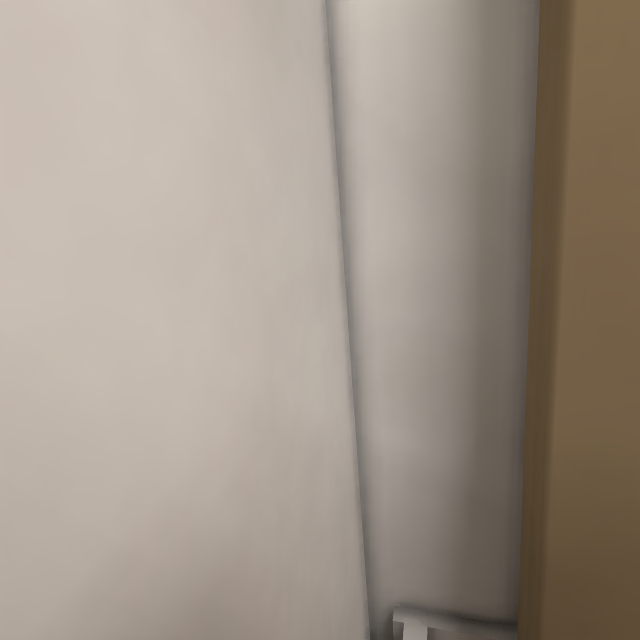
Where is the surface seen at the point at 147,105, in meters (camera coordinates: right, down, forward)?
(-0.084, -0.105, 0.198)

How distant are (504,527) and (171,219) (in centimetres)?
70.5

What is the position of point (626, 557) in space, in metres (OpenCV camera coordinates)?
(0.354, 0.275, 0.470)

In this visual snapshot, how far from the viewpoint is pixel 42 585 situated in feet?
0.463

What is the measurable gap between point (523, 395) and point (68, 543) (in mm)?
600

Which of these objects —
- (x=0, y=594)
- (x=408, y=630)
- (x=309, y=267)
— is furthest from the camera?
(x=408, y=630)

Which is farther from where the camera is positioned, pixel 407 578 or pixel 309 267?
pixel 407 578

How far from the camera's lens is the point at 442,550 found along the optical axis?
70.2 centimetres

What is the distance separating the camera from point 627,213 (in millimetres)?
388

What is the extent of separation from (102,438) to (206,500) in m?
0.097

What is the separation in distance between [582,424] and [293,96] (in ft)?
1.525

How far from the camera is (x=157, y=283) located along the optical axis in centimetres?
20.3

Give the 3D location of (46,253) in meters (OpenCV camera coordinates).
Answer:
(-0.097, -0.024, 0.145)

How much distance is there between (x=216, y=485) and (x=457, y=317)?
450mm

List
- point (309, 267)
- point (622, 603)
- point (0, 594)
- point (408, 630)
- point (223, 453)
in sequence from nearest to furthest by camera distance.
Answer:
point (0, 594) < point (223, 453) < point (309, 267) < point (622, 603) < point (408, 630)

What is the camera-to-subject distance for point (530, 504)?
53.7 cm

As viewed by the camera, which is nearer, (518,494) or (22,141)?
(22,141)

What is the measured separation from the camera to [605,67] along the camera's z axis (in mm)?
365

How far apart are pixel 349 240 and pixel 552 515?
440 millimetres

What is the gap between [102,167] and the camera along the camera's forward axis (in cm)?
17.0

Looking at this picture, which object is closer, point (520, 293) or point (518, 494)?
point (520, 293)

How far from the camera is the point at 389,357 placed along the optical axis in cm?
64.2

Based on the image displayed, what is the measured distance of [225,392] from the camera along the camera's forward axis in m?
0.266
